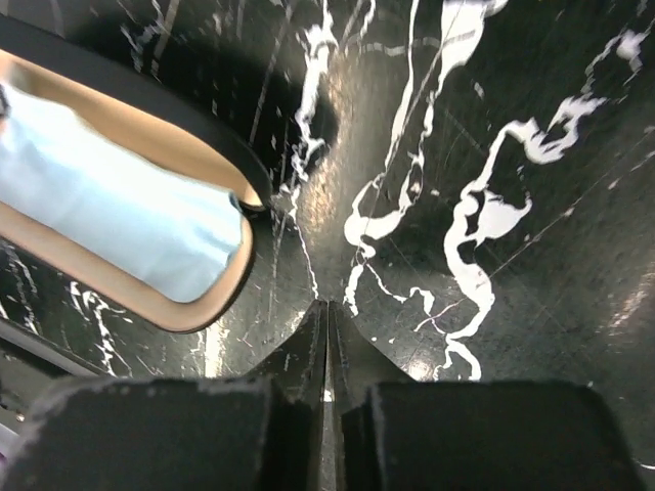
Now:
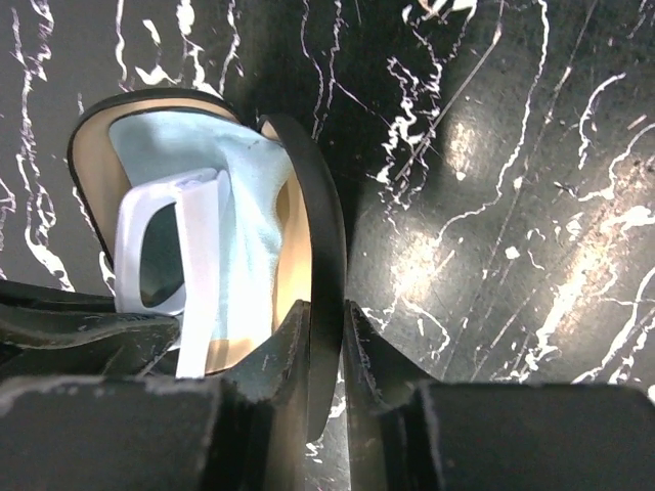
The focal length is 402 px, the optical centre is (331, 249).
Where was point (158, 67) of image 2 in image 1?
out of view
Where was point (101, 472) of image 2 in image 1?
on the gripper
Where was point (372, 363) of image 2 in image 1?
on the gripper
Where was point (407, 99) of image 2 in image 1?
out of view
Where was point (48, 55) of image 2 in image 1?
out of view
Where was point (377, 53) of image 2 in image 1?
out of view
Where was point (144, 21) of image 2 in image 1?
out of view
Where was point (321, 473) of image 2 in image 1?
[135, 336]
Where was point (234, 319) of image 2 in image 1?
out of view
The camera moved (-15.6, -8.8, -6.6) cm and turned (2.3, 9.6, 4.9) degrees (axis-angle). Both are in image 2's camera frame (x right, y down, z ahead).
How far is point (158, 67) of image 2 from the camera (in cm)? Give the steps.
In image 1: out of view, so can't triangulate
Depth ≈ 20.1 cm
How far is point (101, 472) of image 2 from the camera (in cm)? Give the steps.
In image 1: it moves with the camera, so can't triangulate
Depth ≈ 3.0 cm
